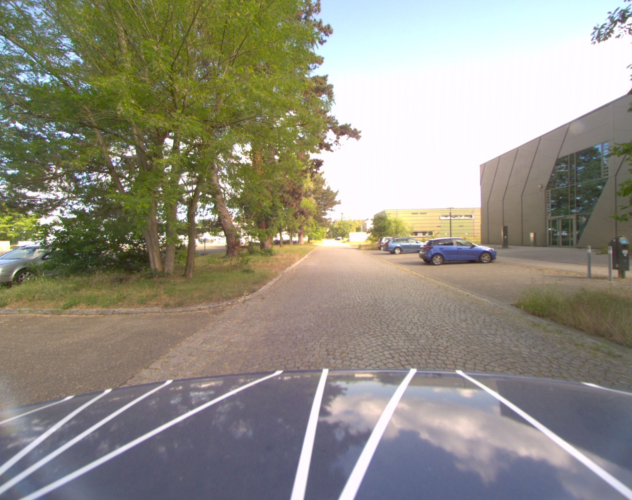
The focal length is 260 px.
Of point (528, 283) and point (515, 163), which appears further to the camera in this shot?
point (515, 163)

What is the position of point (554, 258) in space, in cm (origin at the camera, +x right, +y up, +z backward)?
(1420, -47, -1488)

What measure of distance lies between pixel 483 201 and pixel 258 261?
1159 inches

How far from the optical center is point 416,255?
21406 mm

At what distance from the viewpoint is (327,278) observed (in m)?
10.7

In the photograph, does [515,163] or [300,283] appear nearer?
[300,283]

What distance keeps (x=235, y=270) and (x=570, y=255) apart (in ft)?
66.1

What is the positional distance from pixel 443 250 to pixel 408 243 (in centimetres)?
950

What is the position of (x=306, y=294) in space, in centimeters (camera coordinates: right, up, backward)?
(-29, -135, -805)

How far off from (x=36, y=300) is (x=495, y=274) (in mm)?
15308

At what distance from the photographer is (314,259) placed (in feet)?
67.3

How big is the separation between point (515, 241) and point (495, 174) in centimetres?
824

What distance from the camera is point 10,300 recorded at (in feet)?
22.3

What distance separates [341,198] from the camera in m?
48.0

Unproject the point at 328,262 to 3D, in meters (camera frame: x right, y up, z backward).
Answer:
(0.90, -0.84, -17.63)

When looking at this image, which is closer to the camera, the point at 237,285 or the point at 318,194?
the point at 237,285

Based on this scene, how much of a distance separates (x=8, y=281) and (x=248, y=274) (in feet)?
24.5

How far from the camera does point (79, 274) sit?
916 cm

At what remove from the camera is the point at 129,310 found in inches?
241

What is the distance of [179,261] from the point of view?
635 inches

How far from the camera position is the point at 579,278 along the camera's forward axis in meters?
9.07

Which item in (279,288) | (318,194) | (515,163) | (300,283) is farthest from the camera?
(318,194)

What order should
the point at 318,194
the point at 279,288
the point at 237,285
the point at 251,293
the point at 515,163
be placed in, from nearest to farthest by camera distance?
the point at 251,293 → the point at 237,285 → the point at 279,288 → the point at 515,163 → the point at 318,194
